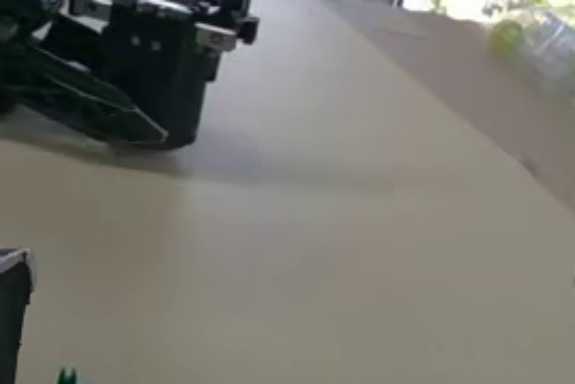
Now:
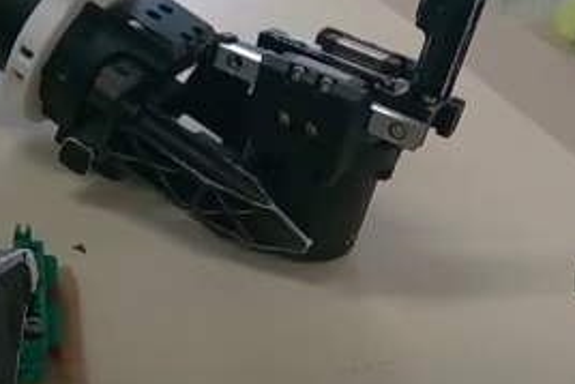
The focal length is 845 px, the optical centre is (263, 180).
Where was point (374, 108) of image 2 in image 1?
moved
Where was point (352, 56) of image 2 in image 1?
moved
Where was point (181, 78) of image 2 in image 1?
moved
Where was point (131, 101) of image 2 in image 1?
moved
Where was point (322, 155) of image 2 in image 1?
moved
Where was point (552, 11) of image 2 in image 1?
out of view
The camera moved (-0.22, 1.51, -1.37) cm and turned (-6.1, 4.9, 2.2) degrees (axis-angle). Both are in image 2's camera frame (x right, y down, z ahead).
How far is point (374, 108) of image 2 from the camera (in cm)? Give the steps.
Same point in image 1: it moved, so can't triangulate
Depth ≈ 26.3 cm
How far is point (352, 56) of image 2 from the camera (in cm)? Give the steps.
Same point in image 1: it moved, so can't triangulate
Depth ≈ 27.6 cm
